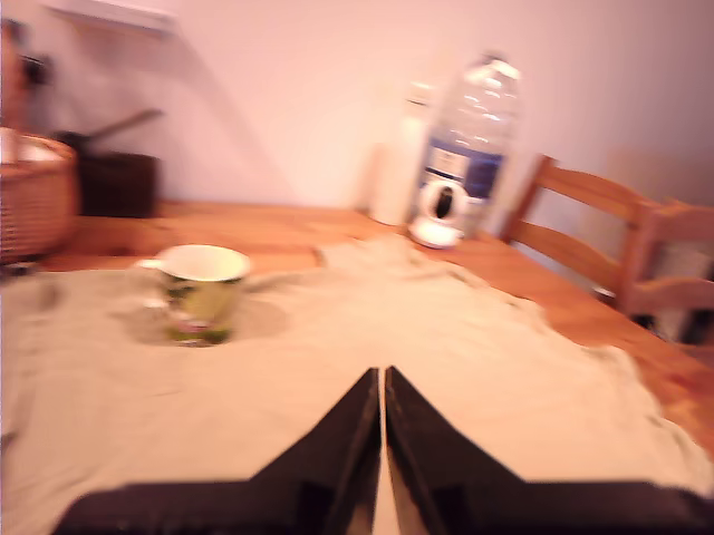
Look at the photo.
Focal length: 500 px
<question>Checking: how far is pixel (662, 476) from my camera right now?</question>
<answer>Maybe 46.6 cm.</answer>
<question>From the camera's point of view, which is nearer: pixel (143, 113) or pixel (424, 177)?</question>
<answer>The nearer one is pixel (143, 113).</answer>
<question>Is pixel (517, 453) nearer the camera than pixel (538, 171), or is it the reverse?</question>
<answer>pixel (517, 453)</answer>
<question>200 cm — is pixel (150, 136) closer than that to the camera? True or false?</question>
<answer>True.</answer>
